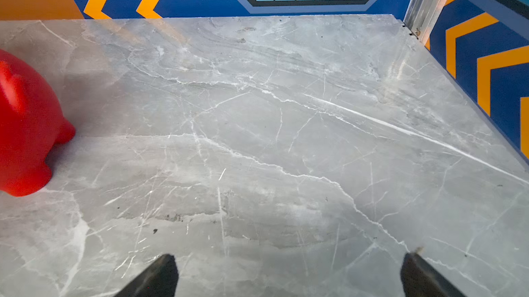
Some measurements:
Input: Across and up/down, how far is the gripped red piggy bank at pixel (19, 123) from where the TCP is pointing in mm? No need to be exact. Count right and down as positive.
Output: -189, -25
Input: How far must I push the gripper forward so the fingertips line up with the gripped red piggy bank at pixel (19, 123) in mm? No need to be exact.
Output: 81
